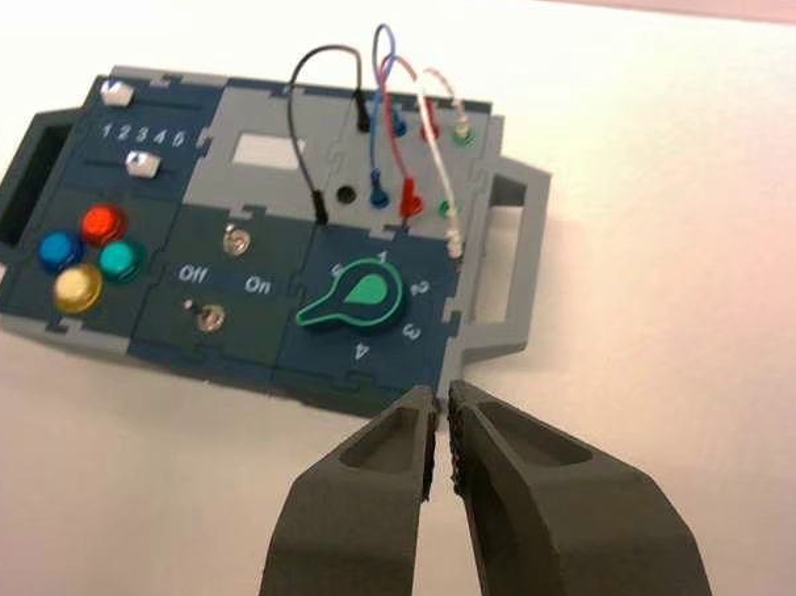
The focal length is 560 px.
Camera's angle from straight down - 21 degrees
